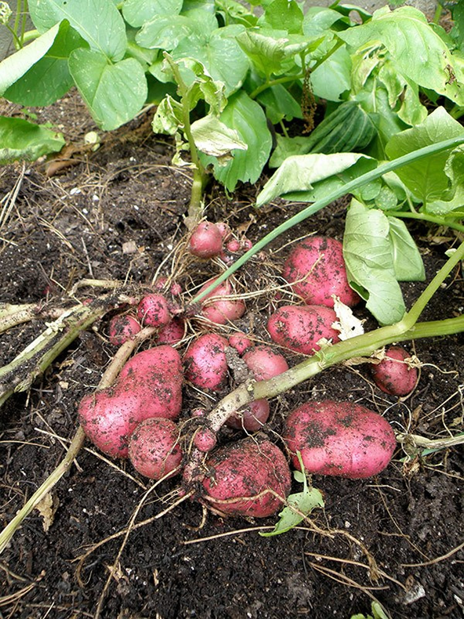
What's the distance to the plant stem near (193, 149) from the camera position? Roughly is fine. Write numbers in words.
Twenty-four inches.

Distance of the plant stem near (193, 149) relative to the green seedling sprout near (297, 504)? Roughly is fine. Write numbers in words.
Thirteen inches.

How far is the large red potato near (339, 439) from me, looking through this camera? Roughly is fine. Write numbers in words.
Twenty inches.

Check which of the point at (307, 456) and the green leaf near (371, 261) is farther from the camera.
The green leaf near (371, 261).

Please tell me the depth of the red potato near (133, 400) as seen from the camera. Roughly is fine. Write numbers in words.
Twenty inches.

